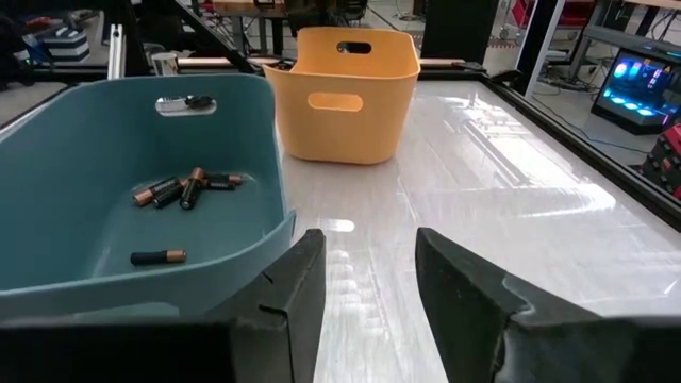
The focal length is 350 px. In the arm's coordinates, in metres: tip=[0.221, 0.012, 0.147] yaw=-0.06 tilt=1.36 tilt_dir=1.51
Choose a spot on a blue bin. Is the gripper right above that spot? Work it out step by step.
Blue bin: pixel (98, 147)
Where the gripper would land: below the picture
Offset right in the picture ≈ -0.250 m
Offset up in the picture ≈ 0.224 m
Picture right, in the arm's axes = (cos(yaw), sin(yaw)) = (cos(-0.06), sin(-0.06)) = (0.998, -0.060)
Picture up, in the arm's axes = (-sin(yaw), cos(yaw)) = (0.060, 0.998)
Move = offset right × picture right + offset up × picture up = -0.250 × (0.998, -0.060) + 0.224 × (0.060, 0.998) = (-0.236, 0.239) m
Goal = tip + move = (0.221, 0.012) + (-0.236, 0.239) = (-0.015, 0.251) m
Distance to move = √((-0.236)² + 0.239²) = 0.336 m
Lined up (within 0.02 m)? 0.336 ≥ 0.02, so no
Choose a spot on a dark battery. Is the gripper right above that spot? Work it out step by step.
Dark battery: pixel (162, 256)
Where the gripper would land: below the picture
Offset right in the picture ≈ -0.165 m
Offset up in the picture ≈ 0.139 m
Picture right, in the arm's axes = (cos(yaw), sin(yaw)) = (cos(-0.06), sin(-0.06)) = (0.998, -0.060)
Picture up, in the arm's axes = (-sin(yaw), cos(yaw)) = (0.060, 0.998)
Move = offset right × picture right + offset up × picture up = -0.165 × (0.998, -0.060) + 0.139 × (0.060, 0.998) = (-0.156, 0.149) m
Goal = tip + move = (0.221, 0.012) + (-0.156, 0.149) = (0.065, 0.161) m
Distance to move = √((-0.156)² + 0.149²) = 0.216 m
Lined up (within 0.02 m)? 0.216 ≥ 0.02, so no
